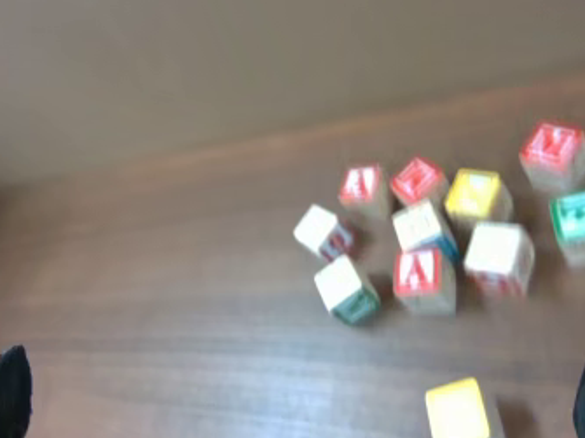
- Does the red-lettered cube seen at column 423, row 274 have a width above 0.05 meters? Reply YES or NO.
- NO
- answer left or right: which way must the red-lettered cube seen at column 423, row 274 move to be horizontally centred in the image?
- Left
